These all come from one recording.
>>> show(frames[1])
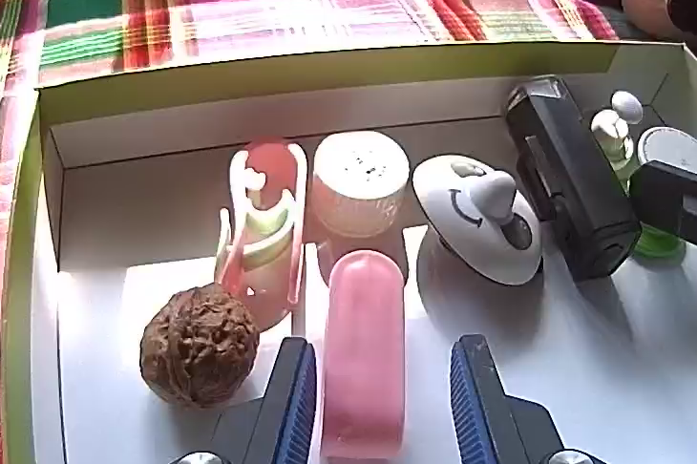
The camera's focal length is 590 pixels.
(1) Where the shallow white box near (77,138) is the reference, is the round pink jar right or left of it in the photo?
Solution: right
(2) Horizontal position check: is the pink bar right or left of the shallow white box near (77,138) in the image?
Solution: right
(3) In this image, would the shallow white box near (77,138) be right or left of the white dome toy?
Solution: left
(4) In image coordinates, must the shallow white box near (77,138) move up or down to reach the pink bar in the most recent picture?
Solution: down
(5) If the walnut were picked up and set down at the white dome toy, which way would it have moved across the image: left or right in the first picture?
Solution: right
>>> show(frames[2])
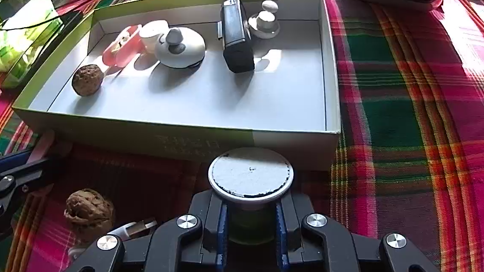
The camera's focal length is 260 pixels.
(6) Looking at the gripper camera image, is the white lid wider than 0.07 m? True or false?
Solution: false
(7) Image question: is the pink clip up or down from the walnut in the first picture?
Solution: up
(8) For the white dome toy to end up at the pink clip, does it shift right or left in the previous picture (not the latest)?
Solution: left
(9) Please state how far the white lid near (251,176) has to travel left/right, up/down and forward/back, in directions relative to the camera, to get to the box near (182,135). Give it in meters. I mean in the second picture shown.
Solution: 0.03 m to the left, then 0.01 m up, then 0.02 m forward
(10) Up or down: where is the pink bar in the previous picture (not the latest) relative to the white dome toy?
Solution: down
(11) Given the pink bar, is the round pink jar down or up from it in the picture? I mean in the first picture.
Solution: up
